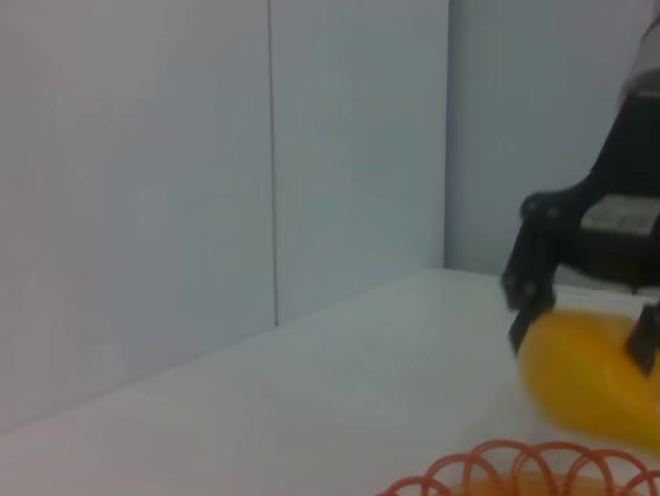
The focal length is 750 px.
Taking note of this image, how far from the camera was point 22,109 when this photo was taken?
1.713 ft

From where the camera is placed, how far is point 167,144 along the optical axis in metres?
0.630

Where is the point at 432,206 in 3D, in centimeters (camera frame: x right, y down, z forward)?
(13.6, -5.5, 100.5)

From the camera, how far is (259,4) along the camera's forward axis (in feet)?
2.272

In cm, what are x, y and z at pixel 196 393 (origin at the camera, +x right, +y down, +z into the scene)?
(-10.9, 11.9, 61.7)

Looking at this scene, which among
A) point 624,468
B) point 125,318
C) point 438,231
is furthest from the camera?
point 438,231

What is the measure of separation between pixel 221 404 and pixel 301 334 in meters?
0.181

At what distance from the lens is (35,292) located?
551 millimetres

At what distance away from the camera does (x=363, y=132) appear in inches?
33.66

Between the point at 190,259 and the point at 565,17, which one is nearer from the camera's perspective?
the point at 190,259

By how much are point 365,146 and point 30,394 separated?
458 millimetres

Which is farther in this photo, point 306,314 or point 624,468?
point 306,314

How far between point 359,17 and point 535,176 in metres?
0.301

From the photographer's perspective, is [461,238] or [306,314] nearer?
[306,314]

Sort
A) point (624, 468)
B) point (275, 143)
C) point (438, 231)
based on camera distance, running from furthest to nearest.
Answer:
point (438, 231)
point (275, 143)
point (624, 468)

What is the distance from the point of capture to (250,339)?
0.750 meters

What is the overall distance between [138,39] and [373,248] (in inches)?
16.18

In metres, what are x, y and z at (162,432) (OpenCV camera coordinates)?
(-0.121, 0.133, 0.547)

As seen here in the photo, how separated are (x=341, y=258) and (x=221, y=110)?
0.828 feet

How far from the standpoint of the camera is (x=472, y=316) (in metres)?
0.818

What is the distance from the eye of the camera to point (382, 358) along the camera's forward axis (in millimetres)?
692

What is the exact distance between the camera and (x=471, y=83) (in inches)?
38.19
